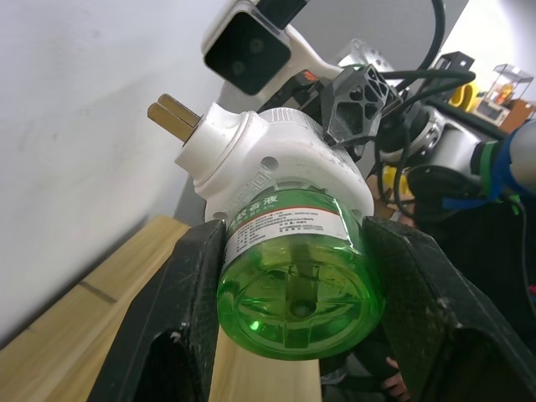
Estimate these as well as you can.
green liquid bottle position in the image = (x=293, y=275)
